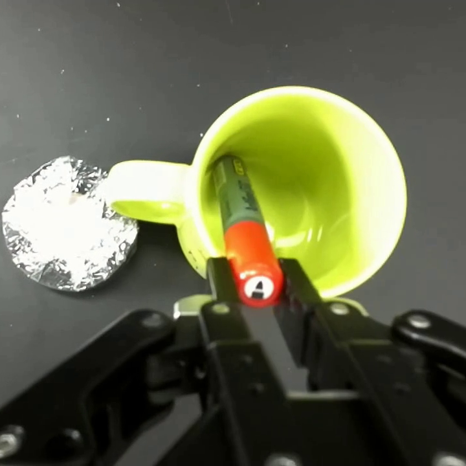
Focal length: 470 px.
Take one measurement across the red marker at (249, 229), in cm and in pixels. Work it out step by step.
Actual size ~ 1.7 cm
Edge pixels: (224, 238), (265, 224)
Apparent size = sqrt((265 - 224)**2 + (238 - 224)**2) = 43 px
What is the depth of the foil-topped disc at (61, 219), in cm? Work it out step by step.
Actual size ~ 7.1 cm
Edge pixels: (33, 172), (100, 284)
Apparent size = sqrt((100 - 33)**2 + (284 - 172)**2) = 131 px
Distance from the camera = focal length * actual size / apparent size = 470 * 7.1 / 131 = 25.5 cm
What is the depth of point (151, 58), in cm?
28.8
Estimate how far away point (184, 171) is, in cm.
19.6
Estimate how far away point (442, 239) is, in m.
0.290
